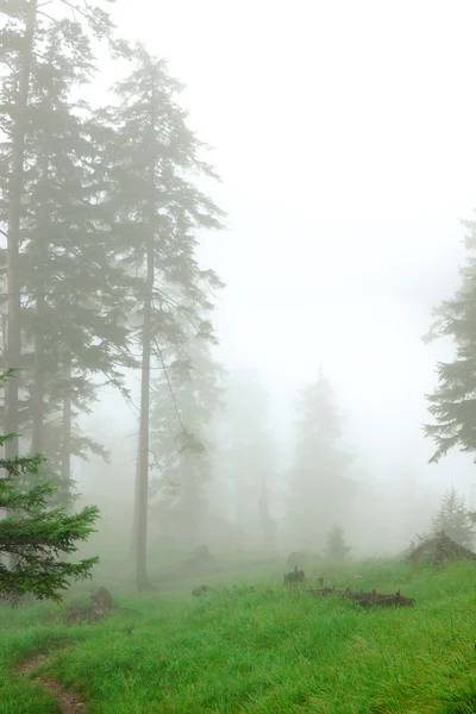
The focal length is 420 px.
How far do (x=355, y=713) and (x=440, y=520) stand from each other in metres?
17.0

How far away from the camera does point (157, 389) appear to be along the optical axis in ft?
98.3

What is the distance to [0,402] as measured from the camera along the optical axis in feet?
131

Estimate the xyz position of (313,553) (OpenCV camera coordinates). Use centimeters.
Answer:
(399, 1041, 2239)

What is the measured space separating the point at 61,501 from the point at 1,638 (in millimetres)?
6043

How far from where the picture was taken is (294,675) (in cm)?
479

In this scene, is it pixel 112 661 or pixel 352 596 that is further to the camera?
pixel 352 596

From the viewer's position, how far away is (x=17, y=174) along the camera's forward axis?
44.4ft

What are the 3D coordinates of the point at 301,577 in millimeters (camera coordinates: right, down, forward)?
(1568, 5435, 10430)

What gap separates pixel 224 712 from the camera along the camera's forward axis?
14.8ft

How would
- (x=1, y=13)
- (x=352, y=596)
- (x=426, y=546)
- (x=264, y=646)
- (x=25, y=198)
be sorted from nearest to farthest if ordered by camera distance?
(x=264, y=646) → (x=352, y=596) → (x=426, y=546) → (x=1, y=13) → (x=25, y=198)

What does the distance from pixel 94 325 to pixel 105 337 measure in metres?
0.54

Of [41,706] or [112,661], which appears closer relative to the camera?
[41,706]

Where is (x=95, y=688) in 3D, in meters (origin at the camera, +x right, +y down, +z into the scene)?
(-1.97, 4.60, 5.88)

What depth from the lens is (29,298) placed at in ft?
47.6

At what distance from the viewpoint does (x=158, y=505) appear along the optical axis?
27.8m

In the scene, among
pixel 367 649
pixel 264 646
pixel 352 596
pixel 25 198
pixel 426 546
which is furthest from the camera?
pixel 25 198

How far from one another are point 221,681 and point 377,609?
9.86 ft

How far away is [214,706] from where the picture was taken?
15.5ft

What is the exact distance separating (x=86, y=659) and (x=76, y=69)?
1843cm

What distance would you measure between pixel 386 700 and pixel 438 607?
334 centimetres

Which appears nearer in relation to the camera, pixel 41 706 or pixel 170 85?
pixel 41 706

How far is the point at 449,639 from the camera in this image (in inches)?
177
